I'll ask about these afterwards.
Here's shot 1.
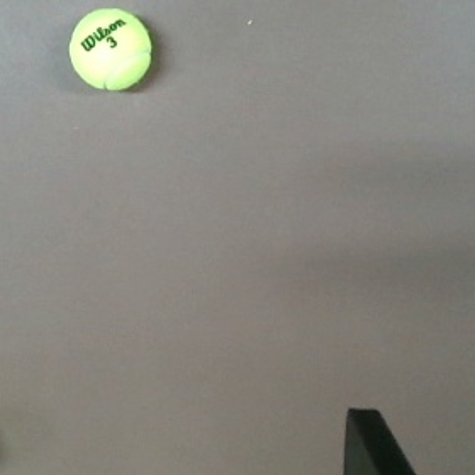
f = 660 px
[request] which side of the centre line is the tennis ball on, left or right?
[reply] left
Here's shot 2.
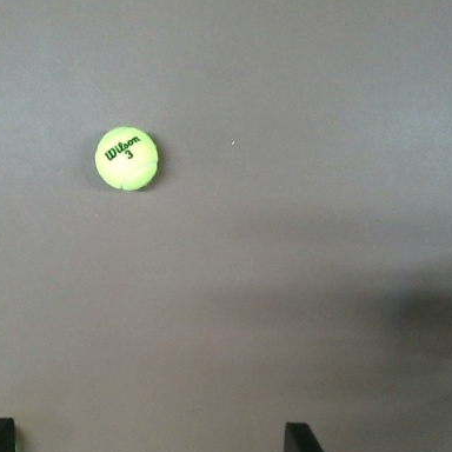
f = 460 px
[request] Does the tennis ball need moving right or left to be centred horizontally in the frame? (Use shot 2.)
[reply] right
